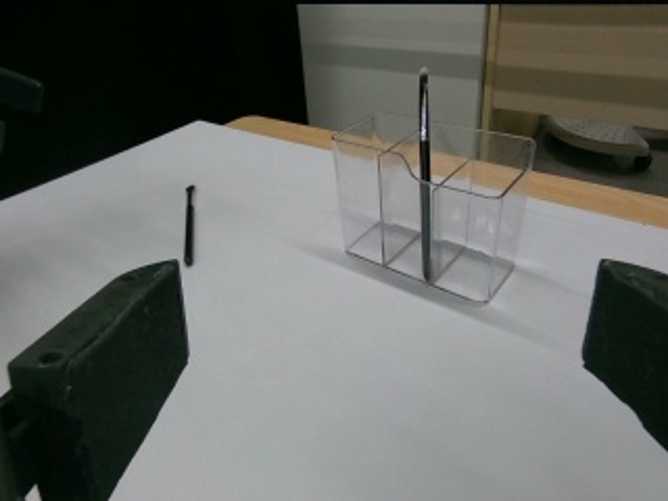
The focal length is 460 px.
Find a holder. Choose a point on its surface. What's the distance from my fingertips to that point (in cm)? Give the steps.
Where the fingertips would meet: at (379, 276), depth ~ 11.2 cm
Holder: at (481, 159), depth ~ 31.8 cm
Ahead = object depth - fingertip depth = 31.8 - 11.2 = 20.6 cm
Right of the fingertips ~ 8.8 cm
Down from the fingertips ~ -7.0 cm
Straight-line distance = sqrt(ahead**2 + right**2 + down**2) = sqrt(20.6**2 + 8.8**2 + (-7.0)**2) = 23.5 cm
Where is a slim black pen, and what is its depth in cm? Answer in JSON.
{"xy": [426, 128], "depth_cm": 32.9}
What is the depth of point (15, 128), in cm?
108.4
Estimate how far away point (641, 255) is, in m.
0.345
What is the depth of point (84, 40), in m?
1.169
